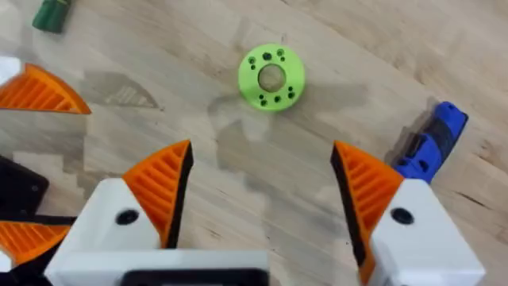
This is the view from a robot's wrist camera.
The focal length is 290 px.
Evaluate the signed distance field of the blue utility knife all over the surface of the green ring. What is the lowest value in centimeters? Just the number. 16
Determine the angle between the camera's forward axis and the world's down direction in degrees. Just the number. 9
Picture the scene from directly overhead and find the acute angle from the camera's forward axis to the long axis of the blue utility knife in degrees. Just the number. 35
